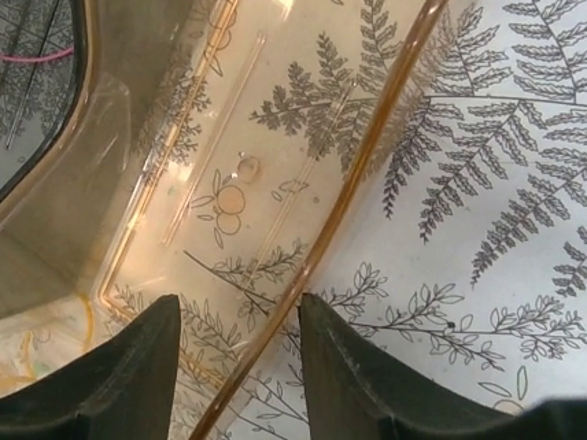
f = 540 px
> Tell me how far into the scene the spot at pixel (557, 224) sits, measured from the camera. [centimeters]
About 15.0 centimeters
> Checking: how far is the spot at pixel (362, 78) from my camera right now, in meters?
About 0.162 meters
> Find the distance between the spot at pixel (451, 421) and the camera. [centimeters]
About 6.8 centimeters
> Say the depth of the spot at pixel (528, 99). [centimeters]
About 15.0 centimeters
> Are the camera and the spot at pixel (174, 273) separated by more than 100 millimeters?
Yep
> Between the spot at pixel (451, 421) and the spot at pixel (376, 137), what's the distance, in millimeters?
About 106 millimeters
